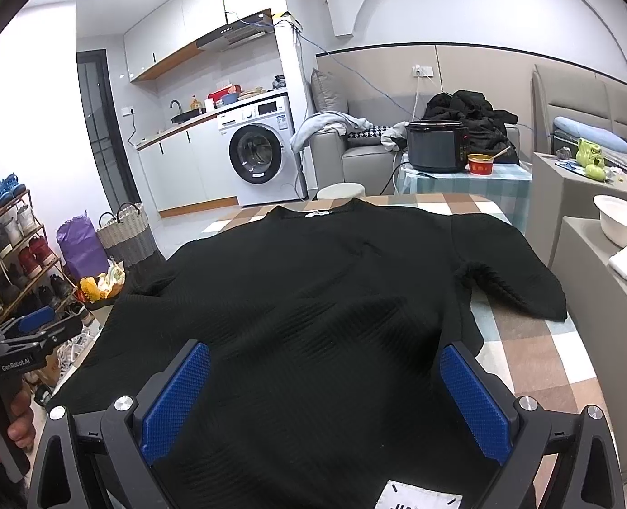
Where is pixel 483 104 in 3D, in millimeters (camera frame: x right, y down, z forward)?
(1541, -1407, 1904)

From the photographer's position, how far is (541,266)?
0.319 m

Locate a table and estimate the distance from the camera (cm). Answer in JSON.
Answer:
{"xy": [534, 340], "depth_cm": 22.3}

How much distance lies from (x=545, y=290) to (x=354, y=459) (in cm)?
32.6

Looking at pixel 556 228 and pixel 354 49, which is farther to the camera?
pixel 354 49

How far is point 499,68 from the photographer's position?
2.066 meters

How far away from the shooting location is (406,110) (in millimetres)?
2520

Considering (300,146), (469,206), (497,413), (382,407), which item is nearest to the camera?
(497,413)

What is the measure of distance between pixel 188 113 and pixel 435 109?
2.646 metres

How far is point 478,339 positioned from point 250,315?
0.268 metres

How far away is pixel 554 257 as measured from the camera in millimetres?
645

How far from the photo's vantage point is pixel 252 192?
8.608 feet

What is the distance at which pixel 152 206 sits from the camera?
11.018 ft

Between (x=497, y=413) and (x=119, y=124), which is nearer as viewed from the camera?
(x=497, y=413)

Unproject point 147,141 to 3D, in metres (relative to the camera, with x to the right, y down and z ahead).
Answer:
(-2.172, -1.495, 2.919)

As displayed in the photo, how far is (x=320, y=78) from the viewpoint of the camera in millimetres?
2076

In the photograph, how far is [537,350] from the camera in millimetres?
210

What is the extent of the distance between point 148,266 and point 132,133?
2.632 meters
